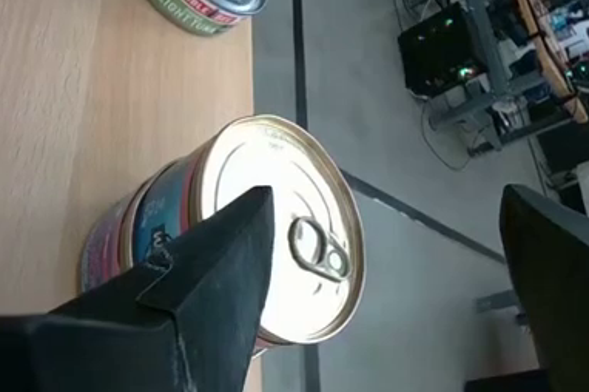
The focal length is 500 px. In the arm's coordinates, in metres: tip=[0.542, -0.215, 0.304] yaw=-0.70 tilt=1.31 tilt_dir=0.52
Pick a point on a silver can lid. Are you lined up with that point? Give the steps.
Silver can lid: at (264, 153)
Going straight down, the gripper lands at: (40, 360)
Gap right in the image ≈ 0.015 m
Gap up in the image ≈ 0.062 m
Image right, in the arm's axes = (cos(yaw), sin(yaw)) = (cos(-0.70), sin(-0.70)) = (0.765, -0.644)
Image up, in the arm's axes = (-sin(yaw), cos(yaw)) = (0.644, 0.765)
Move = gap right · image right + gap up · image up = 0.015 · (0.765, -0.644) + 0.062 · (0.644, 0.765) = (0.051, 0.038) m
Target = tip + move = (0.542, -0.215) + (0.051, 0.038) = (0.593, -0.177) m
Distance to move = √(0.051² + 0.038²) = 0.064 m
Lined up (within 0.02 m)? 0.064 ≥ 0.02, so no
